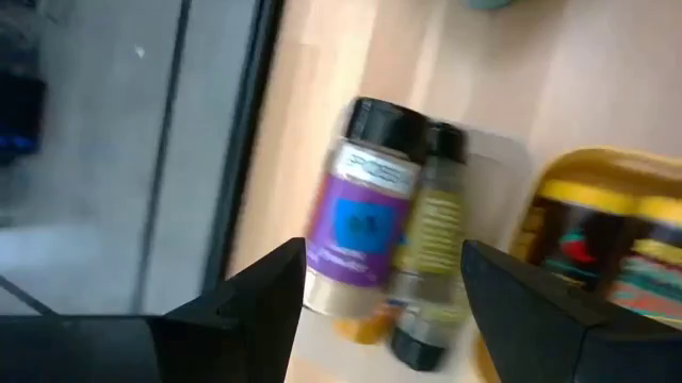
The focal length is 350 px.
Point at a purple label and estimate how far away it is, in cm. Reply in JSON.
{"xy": [357, 225], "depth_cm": 17.4}
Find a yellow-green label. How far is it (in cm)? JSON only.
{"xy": [432, 245], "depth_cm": 19.2}
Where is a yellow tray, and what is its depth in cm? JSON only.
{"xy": [607, 181], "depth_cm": 18.8}
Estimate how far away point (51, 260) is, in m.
2.136
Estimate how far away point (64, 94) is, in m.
2.158
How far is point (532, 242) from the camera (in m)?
0.210
